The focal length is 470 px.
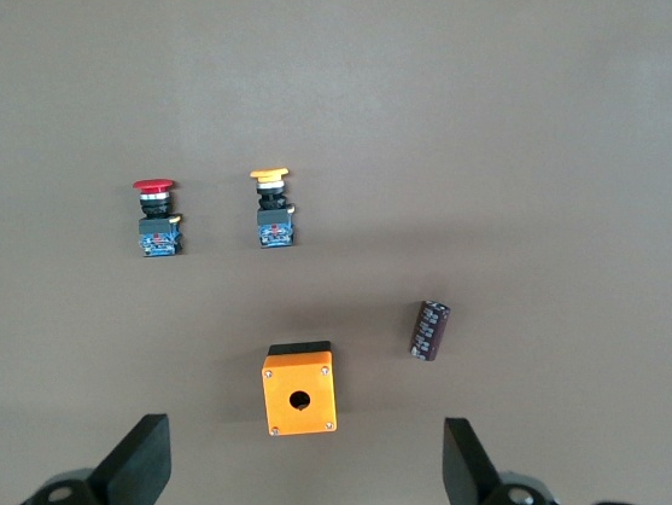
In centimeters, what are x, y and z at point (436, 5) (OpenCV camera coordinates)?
(9.9, -24.4, 46.2)

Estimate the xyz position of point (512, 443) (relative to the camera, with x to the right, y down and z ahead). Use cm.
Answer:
(21.9, 23.8, 57.0)

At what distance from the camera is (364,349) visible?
540 mm

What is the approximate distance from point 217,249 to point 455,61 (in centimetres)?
31.7

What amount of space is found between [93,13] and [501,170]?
0.44m

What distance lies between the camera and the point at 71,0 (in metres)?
0.46

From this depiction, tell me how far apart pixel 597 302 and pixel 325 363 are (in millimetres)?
323

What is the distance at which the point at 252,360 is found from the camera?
0.54m

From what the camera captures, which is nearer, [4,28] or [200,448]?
[4,28]

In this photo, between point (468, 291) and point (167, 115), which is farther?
point (468, 291)

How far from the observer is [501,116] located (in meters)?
0.49

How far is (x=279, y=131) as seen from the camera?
48.6 centimetres

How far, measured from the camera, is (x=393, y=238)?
0.51 meters

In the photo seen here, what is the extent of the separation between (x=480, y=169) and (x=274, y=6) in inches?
10.50

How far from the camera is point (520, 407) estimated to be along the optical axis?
1.836 feet

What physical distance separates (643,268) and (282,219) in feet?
1.35

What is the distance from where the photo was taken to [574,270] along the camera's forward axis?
0.52m

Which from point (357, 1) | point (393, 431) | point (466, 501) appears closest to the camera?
point (466, 501)

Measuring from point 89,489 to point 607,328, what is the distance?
22.49 inches

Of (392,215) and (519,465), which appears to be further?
(519,465)

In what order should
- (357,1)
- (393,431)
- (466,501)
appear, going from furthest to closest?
(393,431) > (357,1) > (466,501)

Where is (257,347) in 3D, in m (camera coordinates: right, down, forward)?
(-0.090, 0.109, 0.537)

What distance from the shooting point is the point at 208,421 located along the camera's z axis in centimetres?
55.6
